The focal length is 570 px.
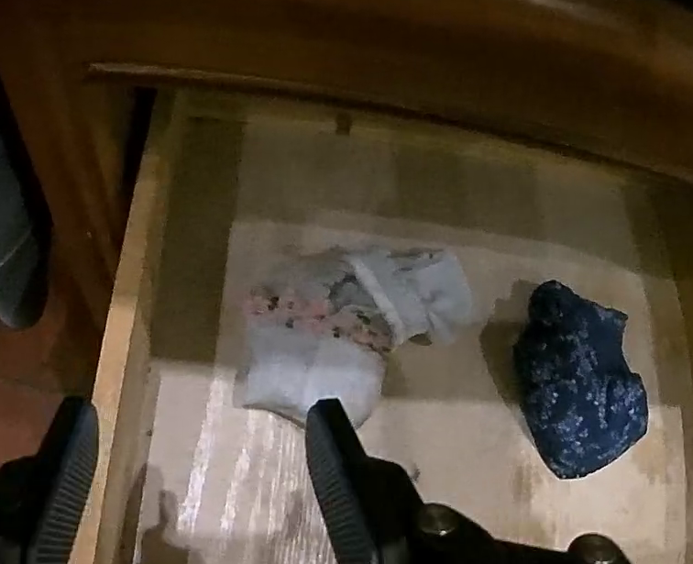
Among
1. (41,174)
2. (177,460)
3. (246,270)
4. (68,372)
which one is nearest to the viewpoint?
(41,174)

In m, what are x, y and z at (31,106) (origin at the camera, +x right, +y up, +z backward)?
(-0.102, 0.059, -0.159)

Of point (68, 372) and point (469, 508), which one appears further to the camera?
point (68, 372)

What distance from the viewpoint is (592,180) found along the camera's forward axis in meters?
0.378

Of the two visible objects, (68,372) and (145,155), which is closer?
(145,155)

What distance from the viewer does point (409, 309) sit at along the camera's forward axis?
266mm

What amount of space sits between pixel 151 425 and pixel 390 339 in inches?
4.54

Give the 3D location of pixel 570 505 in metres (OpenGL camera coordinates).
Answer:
(0.130, -0.121, -0.279)

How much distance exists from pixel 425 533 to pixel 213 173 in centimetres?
25.9

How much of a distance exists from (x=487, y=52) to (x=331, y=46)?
0.144ft

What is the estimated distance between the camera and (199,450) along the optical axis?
0.243 m

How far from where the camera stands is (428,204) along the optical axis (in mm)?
331

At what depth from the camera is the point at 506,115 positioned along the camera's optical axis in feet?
0.563

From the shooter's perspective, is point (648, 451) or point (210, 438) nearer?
point (210, 438)

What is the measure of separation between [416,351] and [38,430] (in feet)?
1.177

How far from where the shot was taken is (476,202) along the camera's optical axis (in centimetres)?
34.1

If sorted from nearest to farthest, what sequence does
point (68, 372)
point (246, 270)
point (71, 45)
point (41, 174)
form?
1. point (71, 45)
2. point (41, 174)
3. point (246, 270)
4. point (68, 372)

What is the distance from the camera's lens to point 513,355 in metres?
0.301

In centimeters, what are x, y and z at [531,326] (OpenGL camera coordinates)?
(10.4, -2.4, -30.2)

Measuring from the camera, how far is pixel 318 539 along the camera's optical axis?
241mm

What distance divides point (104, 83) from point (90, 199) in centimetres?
6.6

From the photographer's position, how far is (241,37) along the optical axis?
14.3cm

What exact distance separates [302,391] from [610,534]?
205 mm
